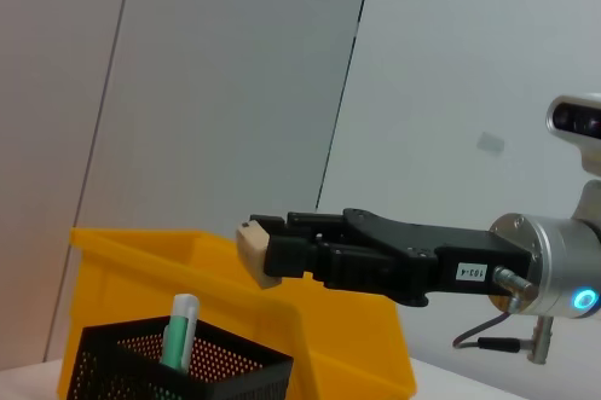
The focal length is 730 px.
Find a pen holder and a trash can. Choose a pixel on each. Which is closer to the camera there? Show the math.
Pen holder: at (174, 398), depth ~ 30.1 cm
Trash can: at (330, 355), depth ~ 54.6 cm
Depths: 30.1 < 54.6
Closer: pen holder
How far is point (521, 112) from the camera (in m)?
0.877
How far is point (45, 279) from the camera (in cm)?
56.6
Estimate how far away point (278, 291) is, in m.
0.570
